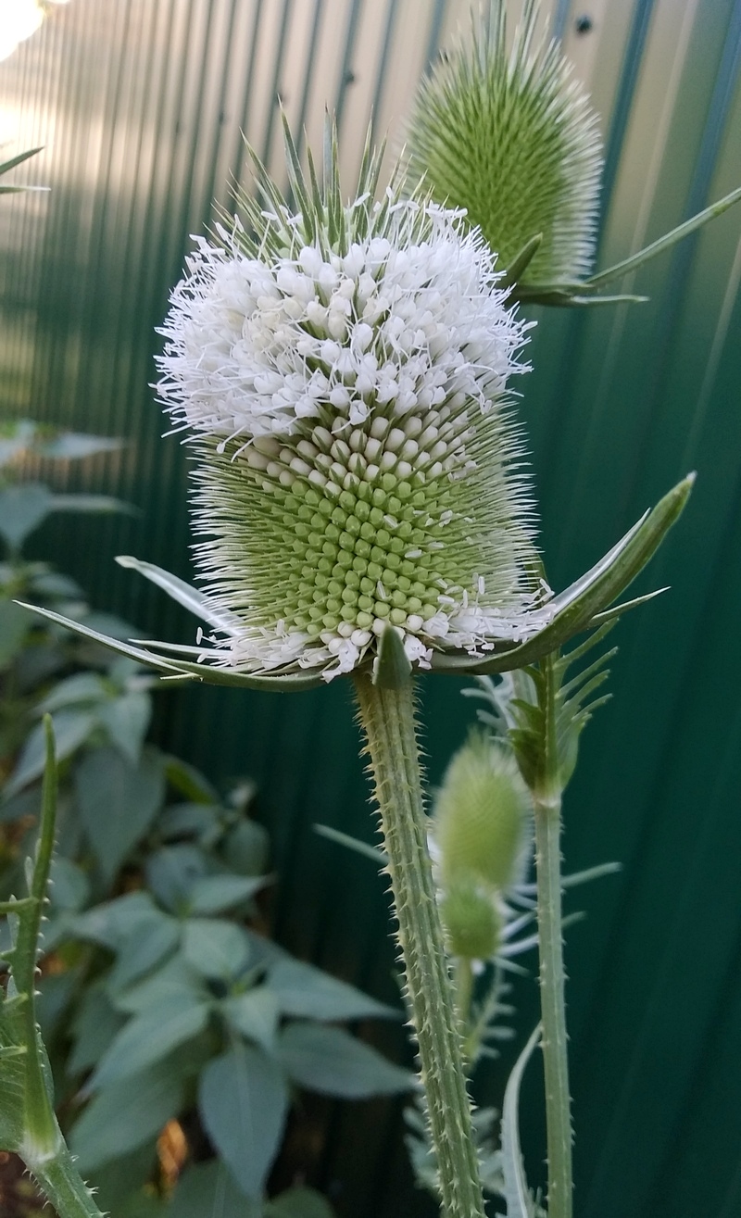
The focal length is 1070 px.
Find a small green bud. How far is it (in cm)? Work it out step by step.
Location: (482, 816)
Opposite edges: (481, 881), (483, 734)
Size in the image = √((483 − 481)² + (881 − 734)²) = 147 px
Physical size ≈ 3.8 cm
Distance from the camera = focal length × physical size / size in the image = 1070 × 3.8 / 147 = 27.7 cm
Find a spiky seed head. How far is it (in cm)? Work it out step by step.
Location: (348, 426)
Opposite edges: (286, 134), (370, 649)
Size in the image = √((370 − 286)² + (649 − 134)²) = 522 px
Physical size ≈ 8.3 cm
Distance from the camera = focal length × physical size / size in the image = 1070 × 8.3 / 522 = 17.0 cm
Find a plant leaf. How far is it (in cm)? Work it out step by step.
Location: (182, 666)
Opposite edges: (16, 603), (313, 688)
Size in the image = √((313 − 16)² + (688 − 603)²) = 309 px
Physical size ≈ 4.5 cm
Distance from the camera = focal length × physical size / size in the image = 1070 × 4.5 / 309 = 15.6 cm
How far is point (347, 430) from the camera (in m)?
0.17
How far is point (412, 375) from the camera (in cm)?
16.0
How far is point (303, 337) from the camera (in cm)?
16.3
